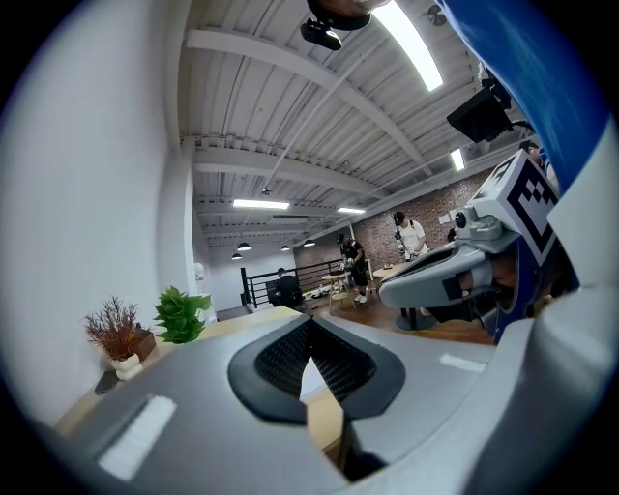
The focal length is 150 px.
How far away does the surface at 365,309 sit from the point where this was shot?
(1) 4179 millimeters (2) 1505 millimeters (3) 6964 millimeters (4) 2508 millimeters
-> 4
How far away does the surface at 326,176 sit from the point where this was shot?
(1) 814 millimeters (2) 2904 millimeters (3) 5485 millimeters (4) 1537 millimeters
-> 2
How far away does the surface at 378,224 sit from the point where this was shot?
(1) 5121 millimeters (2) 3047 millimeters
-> 1
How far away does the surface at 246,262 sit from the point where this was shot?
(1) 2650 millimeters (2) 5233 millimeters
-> 2
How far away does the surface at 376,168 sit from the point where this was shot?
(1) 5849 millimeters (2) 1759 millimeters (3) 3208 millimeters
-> 3
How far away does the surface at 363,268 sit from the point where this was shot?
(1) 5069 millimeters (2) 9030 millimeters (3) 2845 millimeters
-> 3
